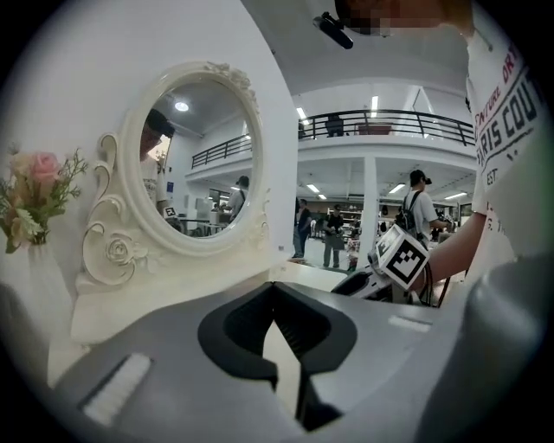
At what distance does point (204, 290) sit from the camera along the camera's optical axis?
0.27 meters

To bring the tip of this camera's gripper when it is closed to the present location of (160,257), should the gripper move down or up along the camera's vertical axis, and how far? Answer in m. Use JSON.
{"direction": "down", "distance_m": 0.038}

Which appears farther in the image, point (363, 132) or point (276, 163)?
point (363, 132)

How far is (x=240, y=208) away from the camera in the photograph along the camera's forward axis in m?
0.55

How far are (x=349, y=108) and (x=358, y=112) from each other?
4.419 ft

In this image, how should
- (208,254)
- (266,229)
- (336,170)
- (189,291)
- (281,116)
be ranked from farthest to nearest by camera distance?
(336,170)
(281,116)
(266,229)
(208,254)
(189,291)

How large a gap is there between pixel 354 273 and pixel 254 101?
0.71m

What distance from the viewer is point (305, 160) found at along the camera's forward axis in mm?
2819

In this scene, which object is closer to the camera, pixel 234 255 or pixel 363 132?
pixel 234 255

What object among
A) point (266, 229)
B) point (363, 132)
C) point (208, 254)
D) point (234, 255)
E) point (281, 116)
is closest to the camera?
point (208, 254)

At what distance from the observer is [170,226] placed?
0.27 m

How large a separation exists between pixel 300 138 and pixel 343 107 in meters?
2.14

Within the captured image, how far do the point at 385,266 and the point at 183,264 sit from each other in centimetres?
44.6

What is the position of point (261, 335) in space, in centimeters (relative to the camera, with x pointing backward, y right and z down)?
(-8.3, -1.0, 9.1)

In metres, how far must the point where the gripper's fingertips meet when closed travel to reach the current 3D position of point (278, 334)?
0.26

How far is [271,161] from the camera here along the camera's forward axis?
641 millimetres

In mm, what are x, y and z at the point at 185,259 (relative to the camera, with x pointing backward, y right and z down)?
(-311, -244, 108)

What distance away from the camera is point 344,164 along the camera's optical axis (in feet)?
9.23

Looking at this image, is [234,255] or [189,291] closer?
[189,291]

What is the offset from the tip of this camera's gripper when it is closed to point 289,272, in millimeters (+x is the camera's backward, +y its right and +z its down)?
(-527, 68, 214)

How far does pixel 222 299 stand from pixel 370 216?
2.77 meters

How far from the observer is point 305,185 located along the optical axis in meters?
4.56

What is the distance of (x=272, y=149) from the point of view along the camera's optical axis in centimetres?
64.5

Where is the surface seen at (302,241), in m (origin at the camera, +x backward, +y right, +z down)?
(-3.060, 0.667, 0.528)

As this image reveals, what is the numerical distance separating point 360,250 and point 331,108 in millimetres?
4377

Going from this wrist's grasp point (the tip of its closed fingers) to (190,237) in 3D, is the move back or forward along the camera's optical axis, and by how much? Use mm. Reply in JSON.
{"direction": "forward", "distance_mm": 213}

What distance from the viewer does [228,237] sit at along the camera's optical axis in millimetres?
444
